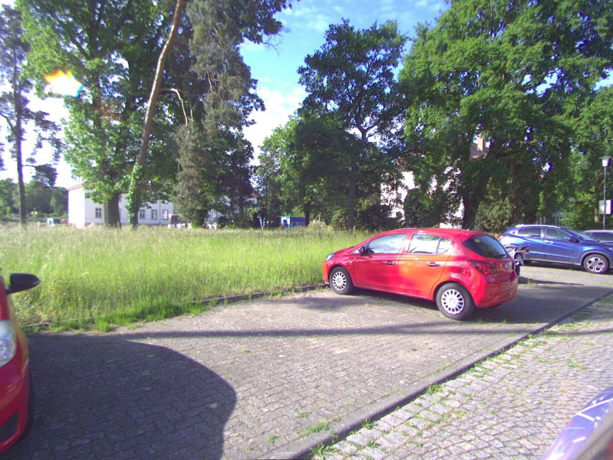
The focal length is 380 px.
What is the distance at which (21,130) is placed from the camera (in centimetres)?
3757

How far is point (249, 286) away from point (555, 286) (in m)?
7.75

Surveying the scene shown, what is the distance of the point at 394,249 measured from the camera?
779 centimetres

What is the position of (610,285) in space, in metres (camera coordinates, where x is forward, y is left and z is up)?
(10.58, -8.01, -1.41)

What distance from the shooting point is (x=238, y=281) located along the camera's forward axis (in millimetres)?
7959

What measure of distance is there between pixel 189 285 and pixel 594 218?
79.2 meters

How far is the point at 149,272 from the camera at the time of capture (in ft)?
23.1

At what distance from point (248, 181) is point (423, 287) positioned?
48766mm

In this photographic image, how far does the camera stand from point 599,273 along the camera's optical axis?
1321cm

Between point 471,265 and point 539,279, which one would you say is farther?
point 539,279

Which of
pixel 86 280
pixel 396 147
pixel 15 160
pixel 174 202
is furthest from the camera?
pixel 15 160

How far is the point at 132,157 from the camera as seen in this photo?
28.8 m

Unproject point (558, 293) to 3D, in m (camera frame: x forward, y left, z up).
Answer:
(9.15, -5.79, -1.41)

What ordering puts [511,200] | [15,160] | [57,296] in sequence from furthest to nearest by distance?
1. [511,200]
2. [15,160]
3. [57,296]

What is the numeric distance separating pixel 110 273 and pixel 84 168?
2363cm

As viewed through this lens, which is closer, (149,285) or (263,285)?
(149,285)

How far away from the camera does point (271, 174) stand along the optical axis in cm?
5347

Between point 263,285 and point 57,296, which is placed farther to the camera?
point 263,285

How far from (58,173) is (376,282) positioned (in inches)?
1581

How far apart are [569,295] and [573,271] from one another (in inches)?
228

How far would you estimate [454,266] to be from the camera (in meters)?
6.59

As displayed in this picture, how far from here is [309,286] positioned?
8.69 m

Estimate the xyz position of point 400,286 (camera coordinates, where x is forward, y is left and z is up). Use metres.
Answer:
(7.32, -1.78, -1.02)
